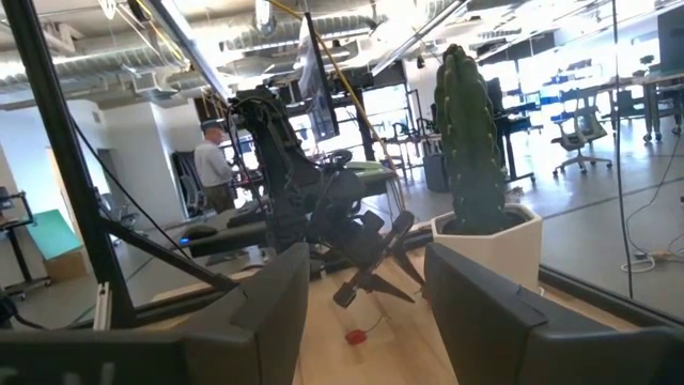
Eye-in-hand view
What's the spatial distance between pixel (148, 140) and pixel (541, 203), in m? 4.97 m
What's the spatial distance between pixel (515, 118) and pixel (27, 259), in m? 6.00 m
What's the spatial distance between pixel (372, 61) and pixel (637, 191), in m? 3.46 m
Which one is closer to the lens, pixel (541, 203) or pixel (148, 140), in this image? pixel (541, 203)
Tell me how far into the scene pixel (637, 191) sits, measured from the camera. In m, please. 3.19 m
Along the viewing direction, how far away is pixel (27, 259), in m? 3.78 m
When you look at this photo, can you tell me which of the two, pixel (596, 236) or pixel (372, 61), is positioned farther away from the camera that took it? pixel (372, 61)
